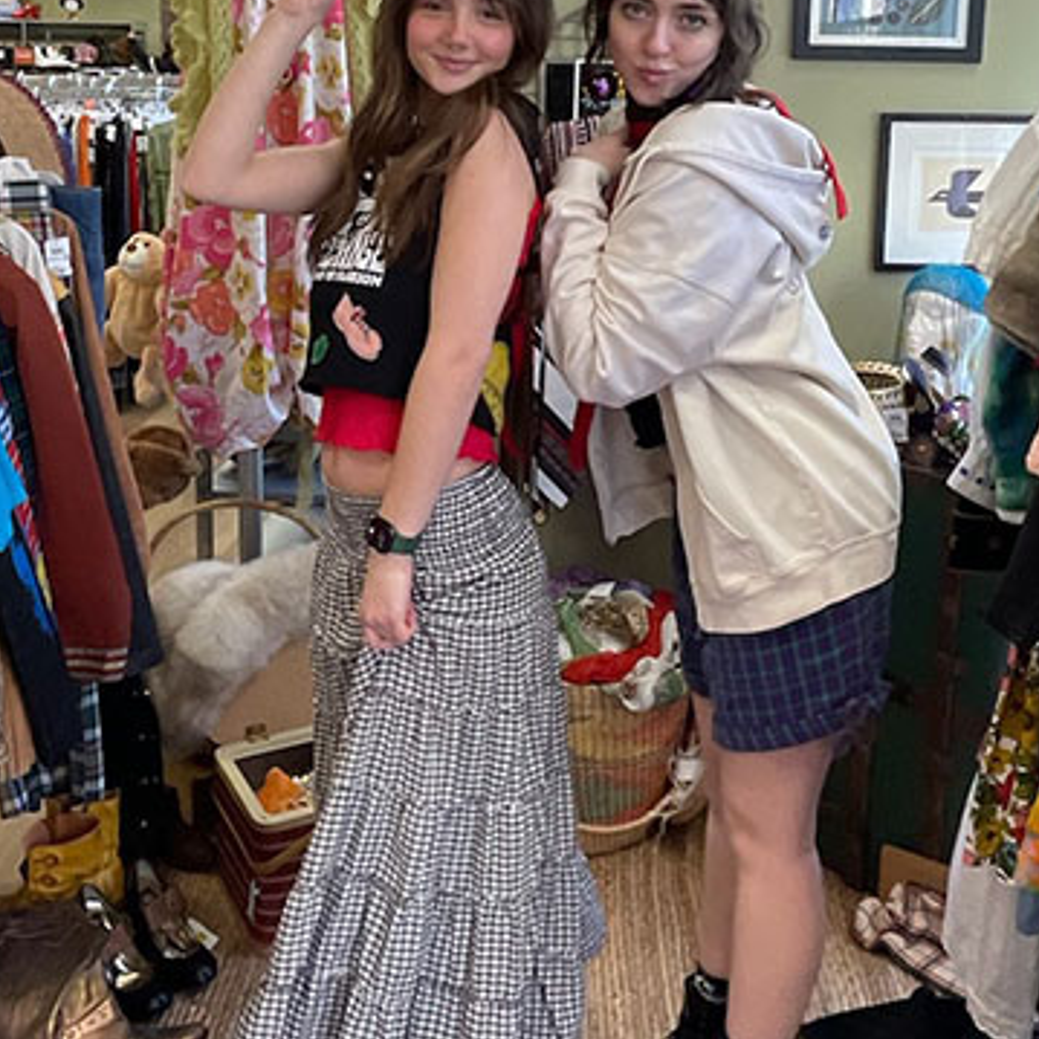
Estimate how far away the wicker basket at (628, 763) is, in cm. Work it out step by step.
Edge pixels: (609, 687), (609, 842)
Actual size ≈ 27.8 cm
Size in the image = 842 − 687 = 155 px
Focal length ≈ 1620 px
Distance = focal length × actual size / size in the image = 1620 × 27.8 / 155 = 290.6 cm
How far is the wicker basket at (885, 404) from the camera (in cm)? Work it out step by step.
Edge pixels: (861, 363), (905, 445)
Actual size ≈ 17.0 cm
Size in the image = √((905 − 861)² + (445 − 363)²) = 93 px
Distance = focal length × actual size / size in the image = 1620 × 17.0 / 93 = 296.1 cm
